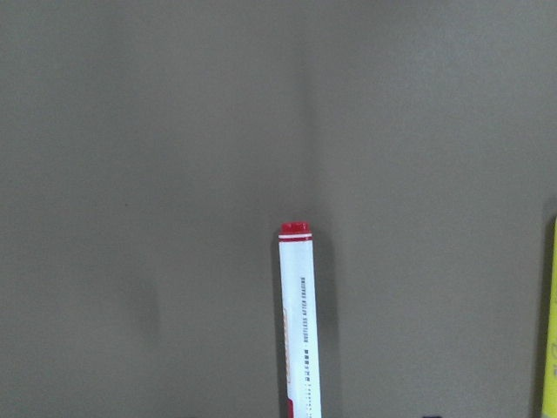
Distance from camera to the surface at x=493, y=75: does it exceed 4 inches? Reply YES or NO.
YES

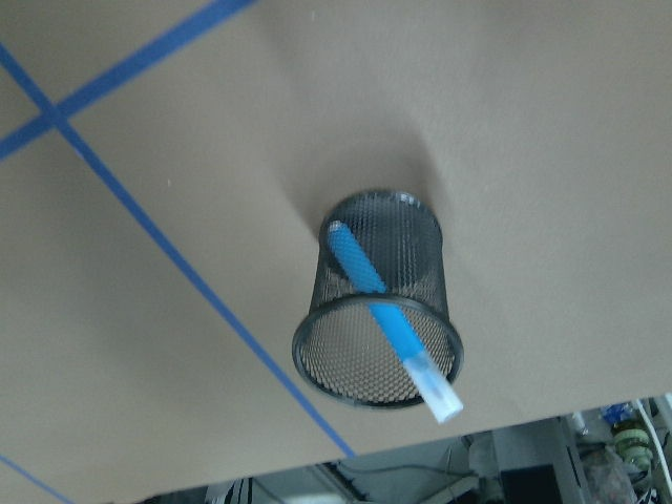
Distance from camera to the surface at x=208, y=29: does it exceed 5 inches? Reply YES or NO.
YES

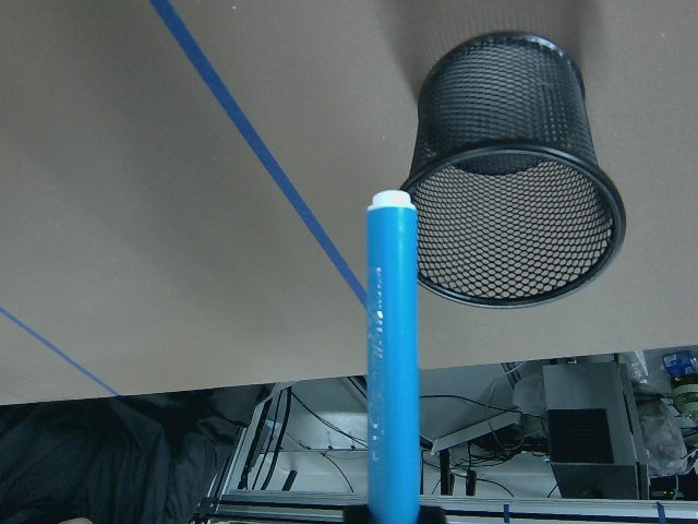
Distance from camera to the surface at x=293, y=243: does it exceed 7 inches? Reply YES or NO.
YES

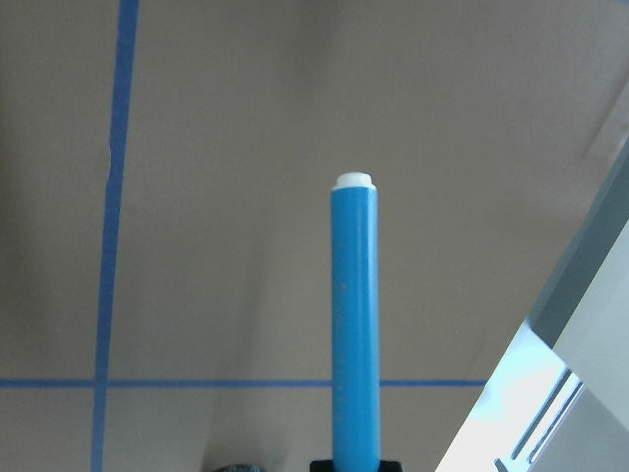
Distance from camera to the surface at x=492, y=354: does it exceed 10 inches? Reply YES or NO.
YES

